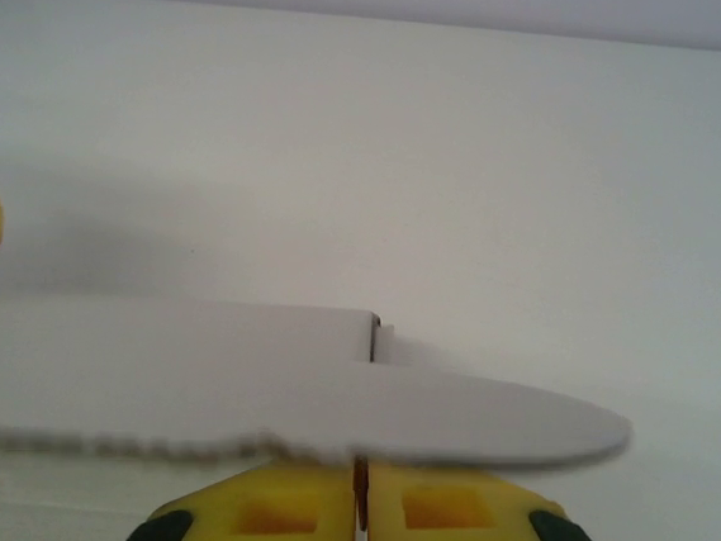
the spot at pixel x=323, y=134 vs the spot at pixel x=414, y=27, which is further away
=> The spot at pixel x=414, y=27 sits farther back.
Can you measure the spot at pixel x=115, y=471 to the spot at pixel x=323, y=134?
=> Around 24.4 centimetres.
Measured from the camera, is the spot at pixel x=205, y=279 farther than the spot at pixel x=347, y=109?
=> Nope.
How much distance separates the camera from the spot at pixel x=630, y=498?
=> Its depth is about 16.2 centimetres.
